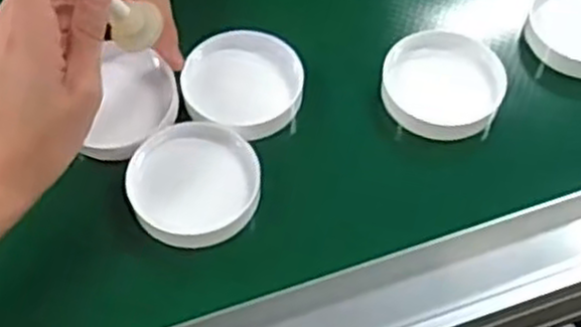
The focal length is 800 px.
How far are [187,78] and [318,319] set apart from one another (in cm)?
18.2

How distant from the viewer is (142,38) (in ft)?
1.51

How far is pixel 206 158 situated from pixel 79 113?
93mm

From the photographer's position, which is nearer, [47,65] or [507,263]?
[47,65]

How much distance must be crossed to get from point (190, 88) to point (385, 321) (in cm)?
19.7

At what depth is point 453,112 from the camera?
0.52 m

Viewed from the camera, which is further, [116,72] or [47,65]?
[116,72]

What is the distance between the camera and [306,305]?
1.448 feet

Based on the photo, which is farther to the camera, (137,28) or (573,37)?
(573,37)

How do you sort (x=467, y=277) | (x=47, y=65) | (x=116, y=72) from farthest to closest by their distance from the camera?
(x=116, y=72) > (x=467, y=277) > (x=47, y=65)

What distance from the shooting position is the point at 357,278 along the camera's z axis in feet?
1.46

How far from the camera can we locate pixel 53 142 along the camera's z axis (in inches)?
16.11

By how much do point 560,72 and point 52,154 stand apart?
1.148ft

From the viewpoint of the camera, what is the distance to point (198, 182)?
0.47m

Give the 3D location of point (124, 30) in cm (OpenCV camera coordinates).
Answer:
(-9.5, -7.6, 45.6)

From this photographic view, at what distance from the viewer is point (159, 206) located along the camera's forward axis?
463 millimetres

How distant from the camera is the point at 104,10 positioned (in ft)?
1.39

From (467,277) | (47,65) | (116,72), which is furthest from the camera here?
(116,72)

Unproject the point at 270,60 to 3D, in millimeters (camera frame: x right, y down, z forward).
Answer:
(-14, -69, 532)

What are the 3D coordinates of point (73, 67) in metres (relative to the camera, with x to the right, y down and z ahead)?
(-0.113, -0.050, 0.414)

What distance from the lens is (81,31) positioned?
16.61 inches

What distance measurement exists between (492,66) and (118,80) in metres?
0.25

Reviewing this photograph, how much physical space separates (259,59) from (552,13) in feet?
0.69
